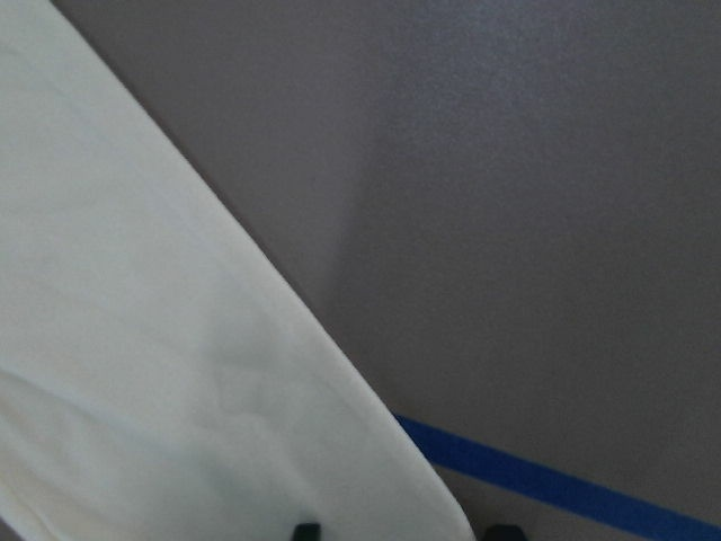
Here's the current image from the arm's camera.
How much distance separates the camera from the spot at 445,251?
Options: 0.15 m | 0.08 m

0.15 m

Camera distance of the spot at 28,291?
Options: 0.29 m | 0.15 m

0.15 m

Is the spot at 208,408 less than 0.09 m out from the lens?
Options: Yes | No

No

what depth is the spot at 257,40 at
Options: 0.10 m | 0.22 m | 0.15 m | 0.33 m

0.15 m

What's the depth of the spot at 615,399 in this frame?
Options: 0.21 m | 0.15 m

0.15 m

